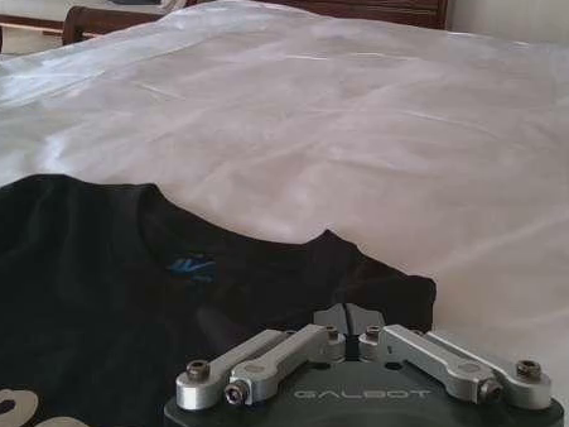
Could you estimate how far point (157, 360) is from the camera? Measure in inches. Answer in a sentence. The depth is 11.4 inches.
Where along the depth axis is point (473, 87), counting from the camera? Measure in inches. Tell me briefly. About 28.4 inches.
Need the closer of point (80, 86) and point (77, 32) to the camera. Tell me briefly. point (80, 86)
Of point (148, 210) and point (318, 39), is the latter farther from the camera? Yep
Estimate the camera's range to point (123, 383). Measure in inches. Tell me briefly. 10.9 inches, roughly.
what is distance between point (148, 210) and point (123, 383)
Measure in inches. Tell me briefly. Roughly 6.8 inches in a straight line.
